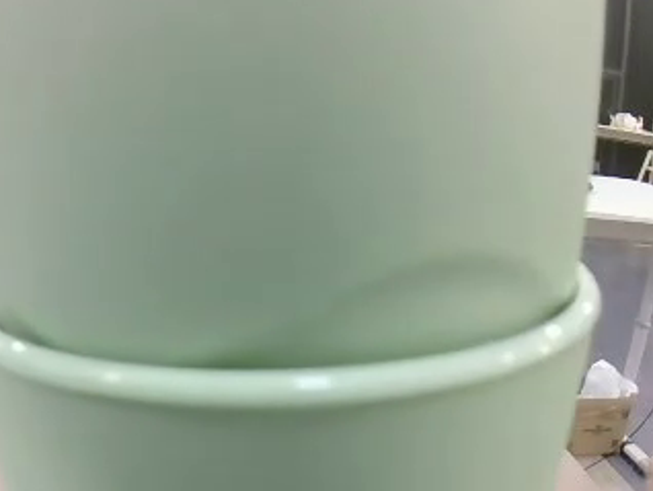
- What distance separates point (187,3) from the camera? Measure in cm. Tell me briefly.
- Approximately 4.9cm.
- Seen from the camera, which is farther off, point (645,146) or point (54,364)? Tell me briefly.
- It would be point (645,146).
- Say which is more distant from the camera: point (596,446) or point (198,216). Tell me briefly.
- Point (596,446) lies farther out.
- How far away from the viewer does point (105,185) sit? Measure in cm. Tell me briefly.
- About 5.3cm from the camera.
